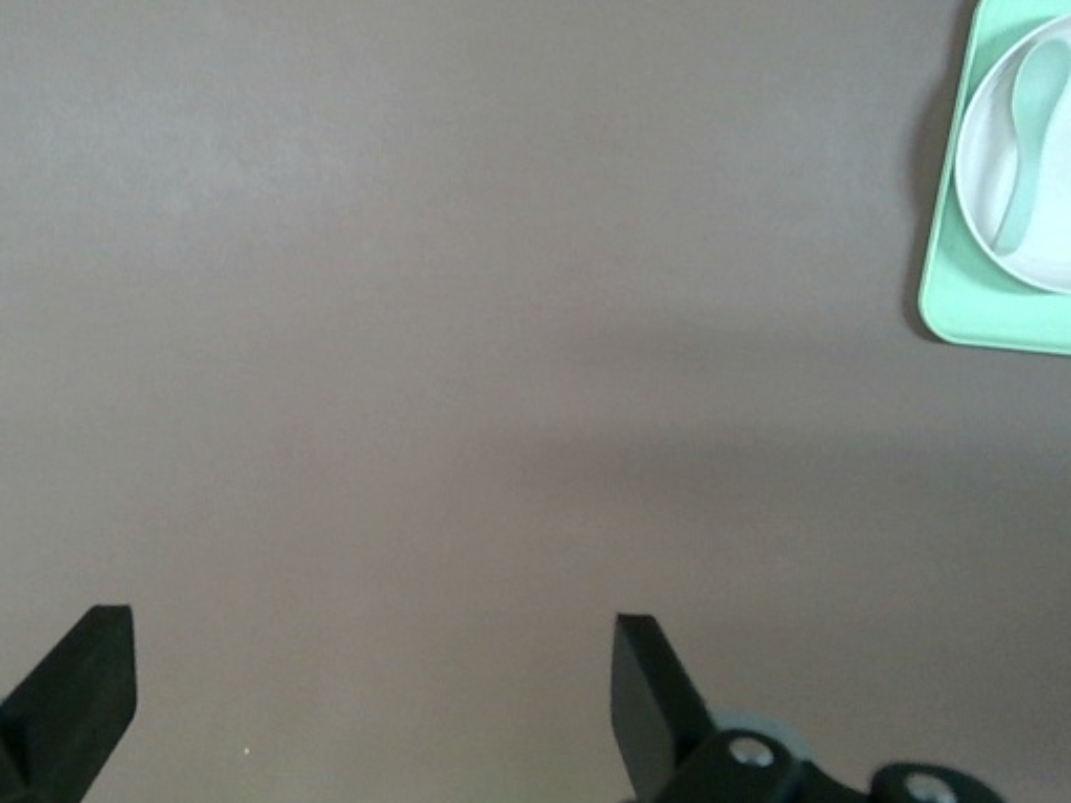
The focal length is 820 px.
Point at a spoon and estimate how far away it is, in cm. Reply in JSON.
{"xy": [1044, 70], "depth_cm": 55.8}
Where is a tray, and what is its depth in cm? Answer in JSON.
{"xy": [971, 302], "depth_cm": 59.9}
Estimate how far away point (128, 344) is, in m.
0.631
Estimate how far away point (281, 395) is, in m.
0.632
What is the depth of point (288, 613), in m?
0.659
